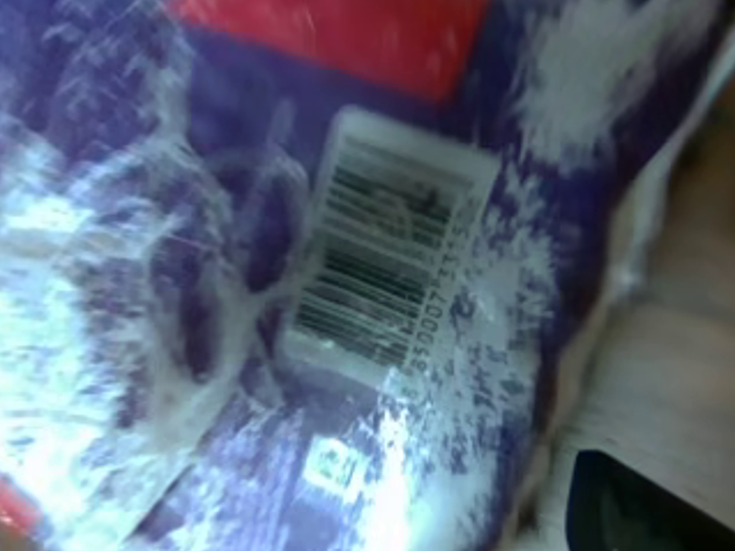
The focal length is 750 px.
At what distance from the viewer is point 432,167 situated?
0.094 m

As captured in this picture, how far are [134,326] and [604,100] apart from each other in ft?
0.228

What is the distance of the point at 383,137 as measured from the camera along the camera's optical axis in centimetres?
9.4

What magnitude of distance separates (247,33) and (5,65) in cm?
4.0

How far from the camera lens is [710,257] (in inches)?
5.00

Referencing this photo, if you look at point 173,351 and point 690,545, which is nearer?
point 690,545

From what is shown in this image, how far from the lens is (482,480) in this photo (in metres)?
0.104

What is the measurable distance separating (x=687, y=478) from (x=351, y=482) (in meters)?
0.066

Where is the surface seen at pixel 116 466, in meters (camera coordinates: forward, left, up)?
(0.114, 0.040, -0.030)

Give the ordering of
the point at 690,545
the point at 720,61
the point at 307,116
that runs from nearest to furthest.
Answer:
the point at 690,545, the point at 307,116, the point at 720,61

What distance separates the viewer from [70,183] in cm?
10.4

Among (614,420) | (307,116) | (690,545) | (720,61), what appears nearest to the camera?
(690,545)

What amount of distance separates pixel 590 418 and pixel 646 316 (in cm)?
2.2

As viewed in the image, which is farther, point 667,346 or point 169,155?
point 667,346

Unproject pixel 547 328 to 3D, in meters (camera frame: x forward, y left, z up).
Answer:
(0.099, -0.022, -0.007)

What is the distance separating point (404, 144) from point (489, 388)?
0.034m

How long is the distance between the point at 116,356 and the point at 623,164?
7.4 centimetres

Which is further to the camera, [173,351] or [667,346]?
[667,346]

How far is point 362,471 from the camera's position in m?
0.106

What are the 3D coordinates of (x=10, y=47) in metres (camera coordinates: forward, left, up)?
(0.104, 0.053, 0.034)

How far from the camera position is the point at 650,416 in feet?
0.455

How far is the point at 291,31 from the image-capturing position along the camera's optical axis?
3.68 inches

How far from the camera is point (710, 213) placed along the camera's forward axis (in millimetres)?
125
